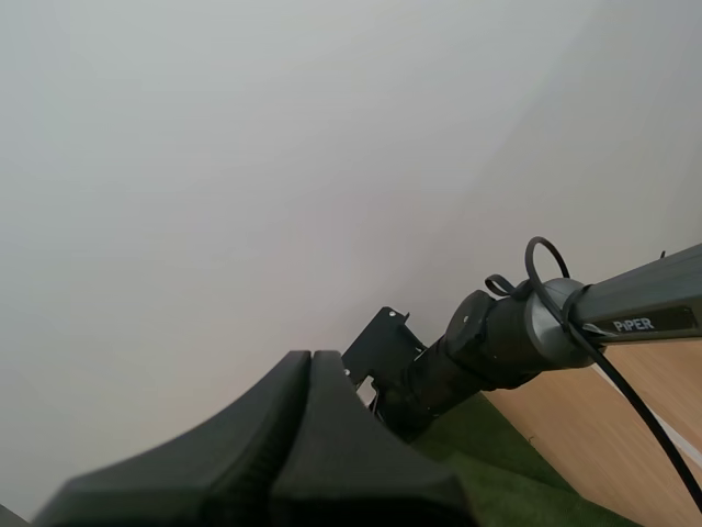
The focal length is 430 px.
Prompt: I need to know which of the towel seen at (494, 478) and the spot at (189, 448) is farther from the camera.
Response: The towel seen at (494, 478).

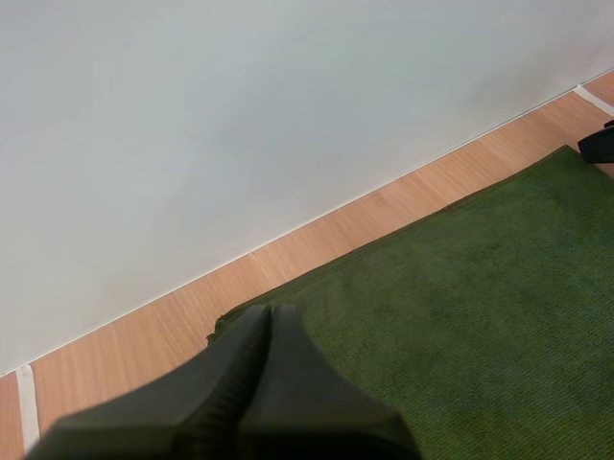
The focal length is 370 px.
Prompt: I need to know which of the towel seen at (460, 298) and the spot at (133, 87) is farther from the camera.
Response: The towel seen at (460, 298).

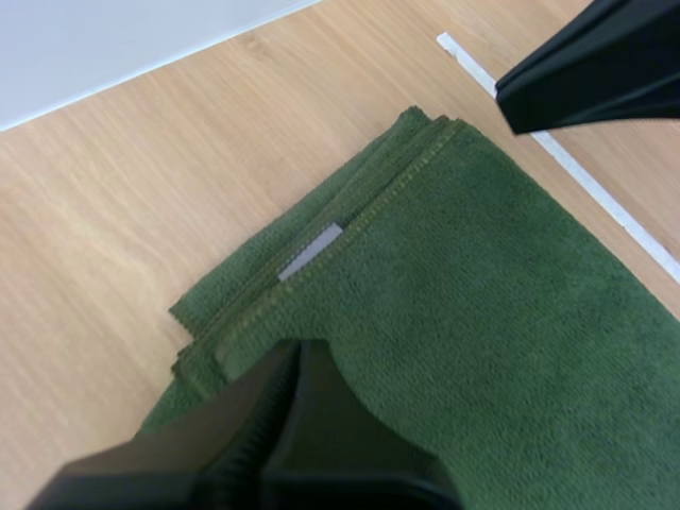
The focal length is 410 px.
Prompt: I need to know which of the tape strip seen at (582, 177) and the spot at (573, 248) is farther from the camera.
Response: The tape strip seen at (582, 177).

